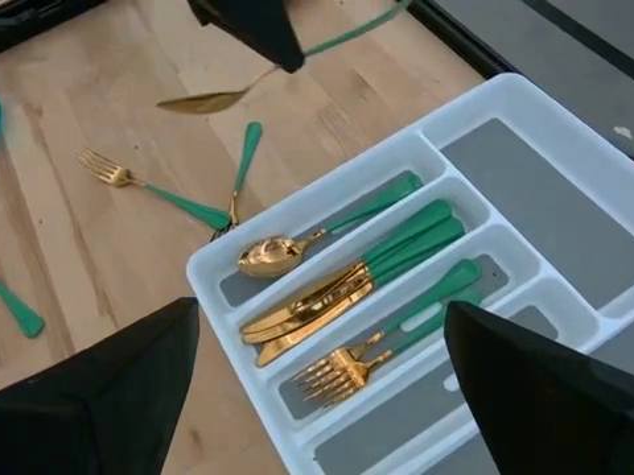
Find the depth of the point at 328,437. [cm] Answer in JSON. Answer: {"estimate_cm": 35.3}
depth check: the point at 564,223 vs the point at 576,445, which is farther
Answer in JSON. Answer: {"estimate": "point at 564,223"}
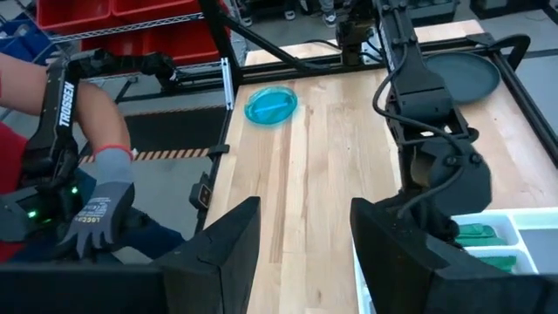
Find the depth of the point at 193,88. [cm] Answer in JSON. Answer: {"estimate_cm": 96.4}
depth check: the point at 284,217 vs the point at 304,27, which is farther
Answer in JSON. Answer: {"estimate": "point at 304,27"}
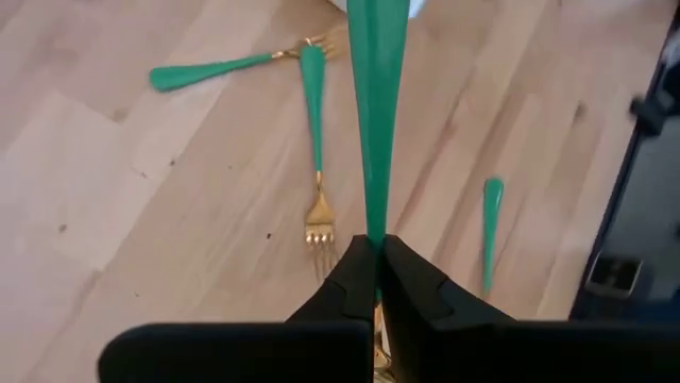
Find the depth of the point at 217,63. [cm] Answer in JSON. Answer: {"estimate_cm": 27.7}
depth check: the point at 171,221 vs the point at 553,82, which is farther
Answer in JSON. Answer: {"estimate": "point at 553,82"}
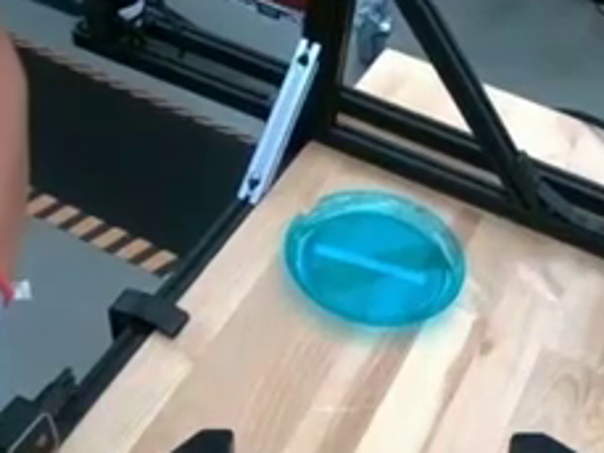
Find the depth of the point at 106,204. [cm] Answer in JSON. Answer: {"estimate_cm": 197.9}
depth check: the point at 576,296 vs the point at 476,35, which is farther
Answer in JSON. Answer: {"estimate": "point at 476,35"}
